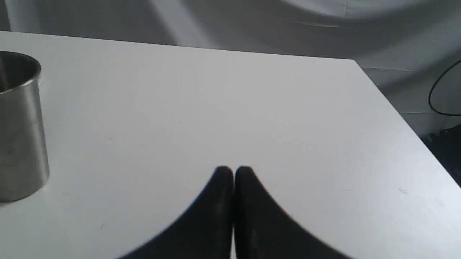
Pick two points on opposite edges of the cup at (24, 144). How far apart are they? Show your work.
Physical size ≈ 14.0 cm
Endpoints: (24, 54), (24, 198)
Apparent size = 198 - 54 = 144 px
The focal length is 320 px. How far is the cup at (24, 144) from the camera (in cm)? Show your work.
Distance = focal length * physical size / apparent size = 320 * 14.0 / 144 = 31.1 cm
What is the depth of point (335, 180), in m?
0.40
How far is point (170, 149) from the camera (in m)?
0.40
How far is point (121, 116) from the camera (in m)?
0.45
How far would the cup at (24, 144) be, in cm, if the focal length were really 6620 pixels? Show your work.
Distance = focal length * physical size / apparent size = 6620 * 14.0 / 144 = 643.6 cm
